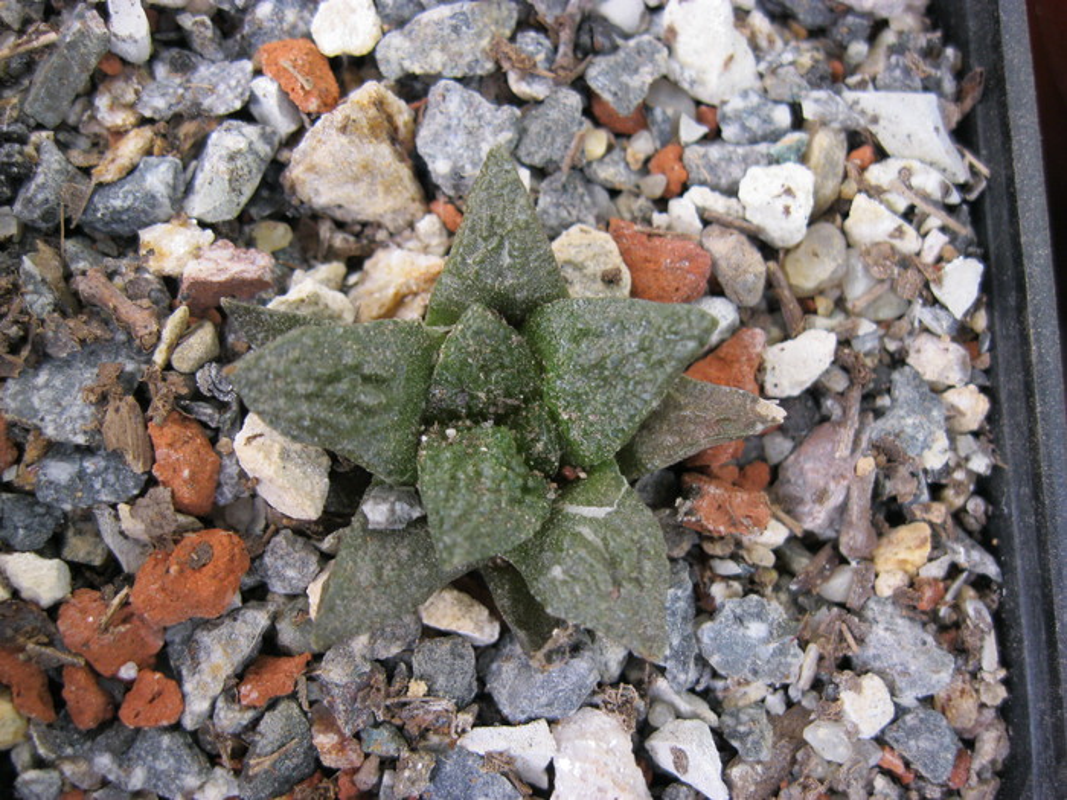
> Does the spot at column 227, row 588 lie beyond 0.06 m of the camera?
Yes.
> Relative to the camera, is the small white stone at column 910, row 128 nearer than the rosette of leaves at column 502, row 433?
No.
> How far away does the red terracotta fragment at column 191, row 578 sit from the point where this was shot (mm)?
About 86 mm.
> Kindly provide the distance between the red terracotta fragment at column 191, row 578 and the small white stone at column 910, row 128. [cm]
About 7.1 cm.
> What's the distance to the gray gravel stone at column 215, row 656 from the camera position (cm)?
About 8.7 cm.
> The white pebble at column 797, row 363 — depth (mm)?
About 96 mm.
